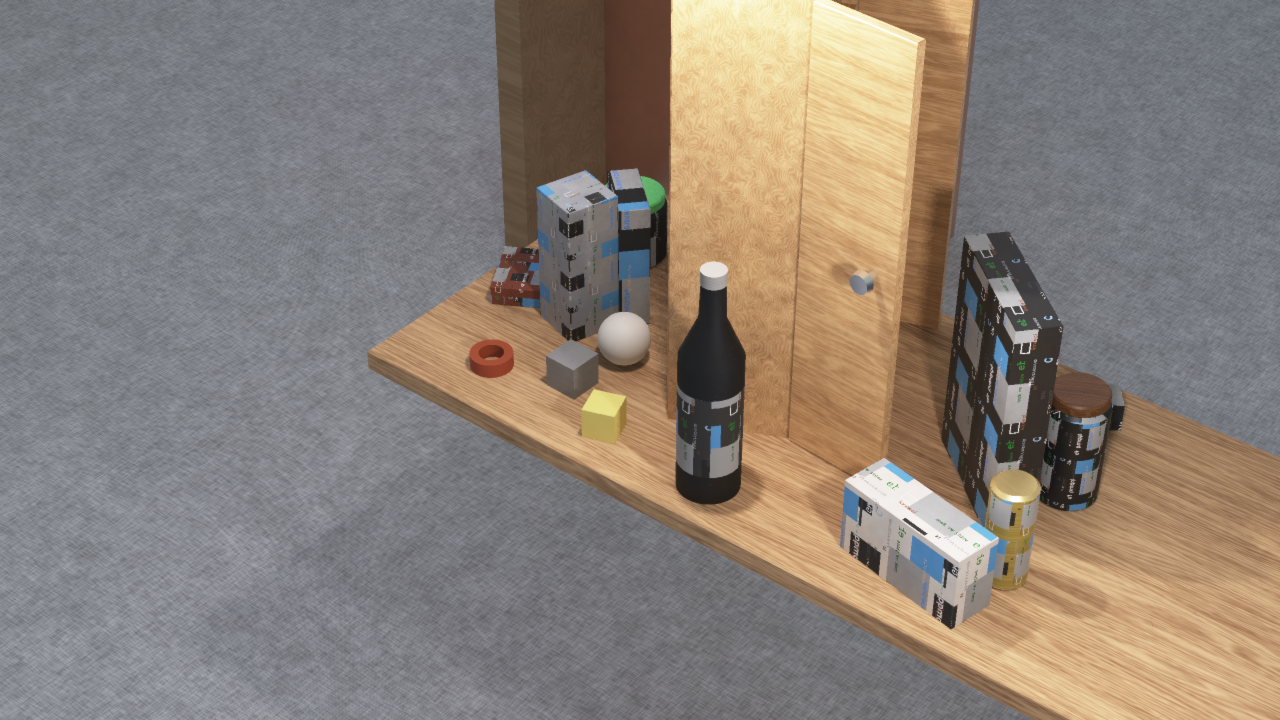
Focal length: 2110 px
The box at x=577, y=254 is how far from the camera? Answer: The depth is 2.59 m.
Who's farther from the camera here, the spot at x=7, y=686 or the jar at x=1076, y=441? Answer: Probably the spot at x=7, y=686.
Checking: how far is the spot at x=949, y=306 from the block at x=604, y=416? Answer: About 1.65 m.
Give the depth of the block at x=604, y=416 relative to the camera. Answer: Its depth is about 2.48 m.
